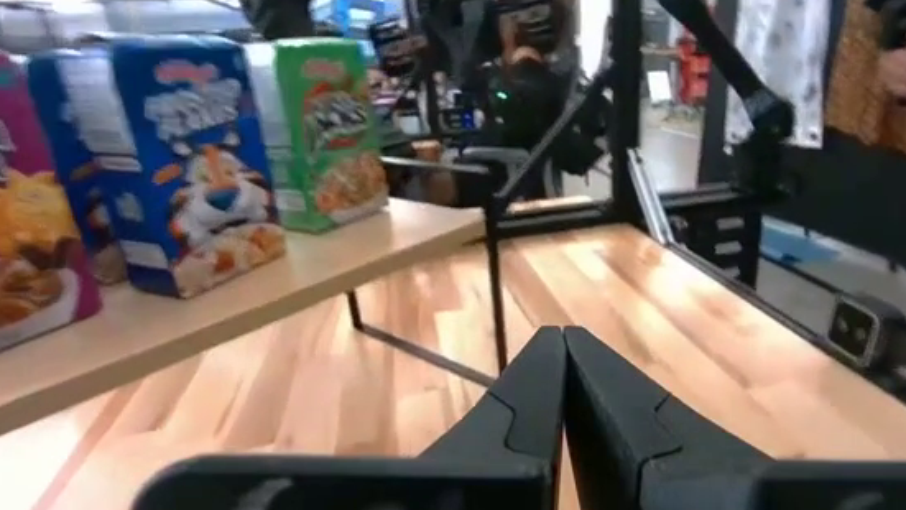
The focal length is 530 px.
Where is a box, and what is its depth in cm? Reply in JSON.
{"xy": [329, 175], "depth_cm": 37.1}
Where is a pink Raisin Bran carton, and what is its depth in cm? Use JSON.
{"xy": [45, 295], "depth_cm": 25.0}
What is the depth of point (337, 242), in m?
0.351
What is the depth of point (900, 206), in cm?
229.0
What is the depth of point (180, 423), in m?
0.424
